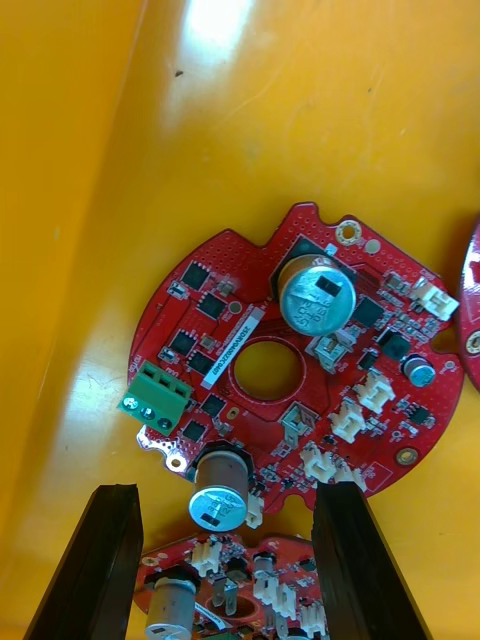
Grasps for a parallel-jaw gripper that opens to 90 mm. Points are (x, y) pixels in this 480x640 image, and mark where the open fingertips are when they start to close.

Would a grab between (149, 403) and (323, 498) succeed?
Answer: No

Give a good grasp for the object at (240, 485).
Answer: [[158, 467], [285, 484]]

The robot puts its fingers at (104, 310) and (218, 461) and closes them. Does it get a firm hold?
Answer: No

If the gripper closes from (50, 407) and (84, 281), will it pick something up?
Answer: No

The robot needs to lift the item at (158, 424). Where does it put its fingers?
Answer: [[135, 427], [187, 346]]

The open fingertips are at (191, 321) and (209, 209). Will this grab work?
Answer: No

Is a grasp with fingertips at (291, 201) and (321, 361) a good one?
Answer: Yes

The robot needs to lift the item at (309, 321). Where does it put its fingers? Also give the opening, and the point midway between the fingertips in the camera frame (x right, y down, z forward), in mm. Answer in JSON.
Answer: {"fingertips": [[238, 314], [385, 252]], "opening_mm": 38, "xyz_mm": [19, -6, 96]}

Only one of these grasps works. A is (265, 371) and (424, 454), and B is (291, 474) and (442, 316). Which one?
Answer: A

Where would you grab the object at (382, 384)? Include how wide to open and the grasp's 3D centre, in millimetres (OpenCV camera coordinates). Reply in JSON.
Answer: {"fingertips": [[316, 374], [398, 426]], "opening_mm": 29, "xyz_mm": [35, 25, 108]}

